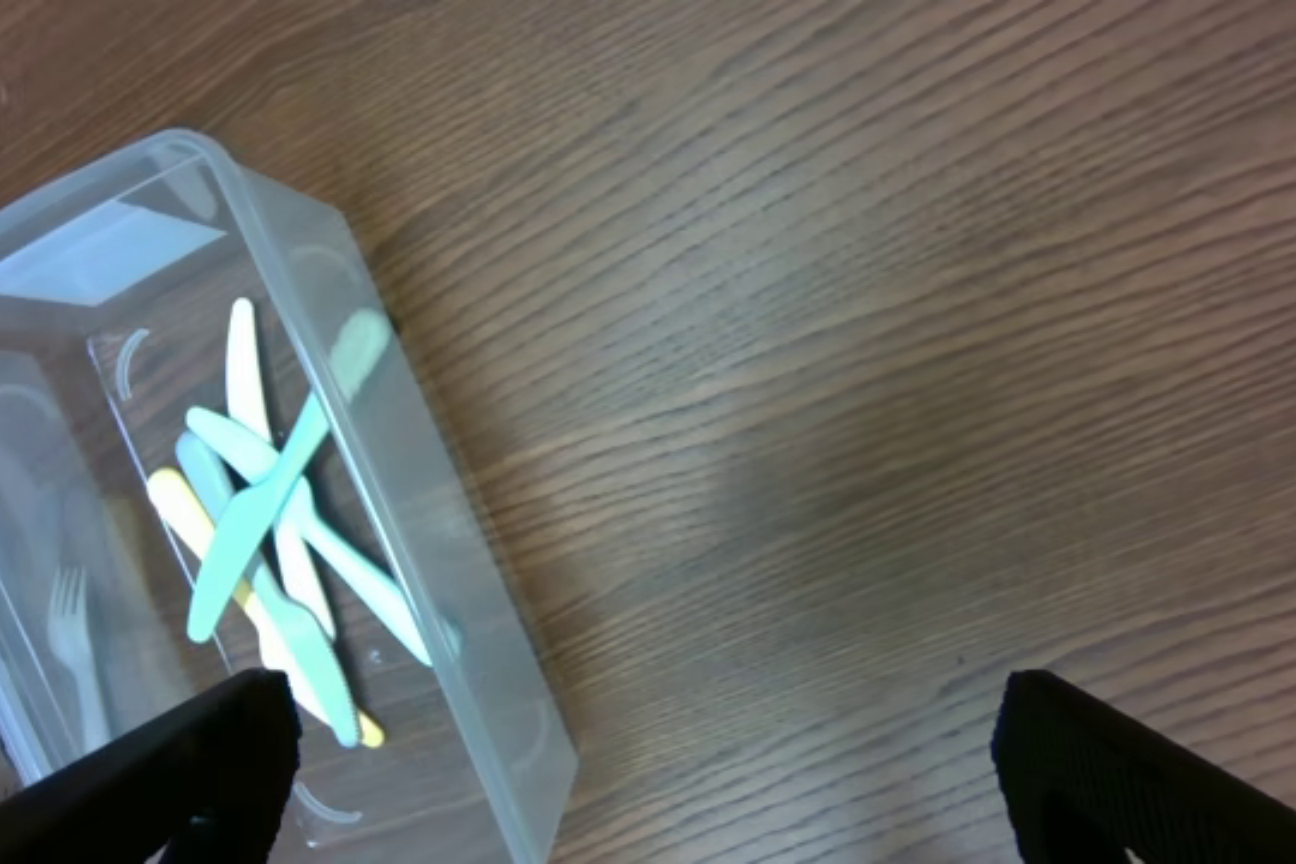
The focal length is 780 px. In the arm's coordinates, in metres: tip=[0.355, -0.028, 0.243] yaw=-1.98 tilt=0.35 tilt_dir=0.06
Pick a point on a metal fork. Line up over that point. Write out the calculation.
Metal fork: at (68, 598)
Where the gripper would land: (729, 442)
Error right in the image ~ -0.313 m
Error up in the image ~ -0.081 m
Image right, in the arm's axes = (cos(yaw), sin(yaw)) = (cos(-1.98), sin(-1.98)) = (-0.398, -0.917)
Image up, in the arm's axes = (-sin(yaw), cos(yaw)) = (0.917, -0.398)
Move = error right * image right + error up * image up = -0.313 * (-0.398, -0.917) + (-0.081) * (0.917, -0.398) = (0.050, 0.319) m
Target = tip + move = (0.355, -0.028) + (0.050, 0.319) = (0.405, 0.291) m
Length of the move = sqrt(0.050**2 + 0.319**2) = 0.323 m
Lined up to begin with (within 0.02 m)? 0.323 >= 0.02, so no
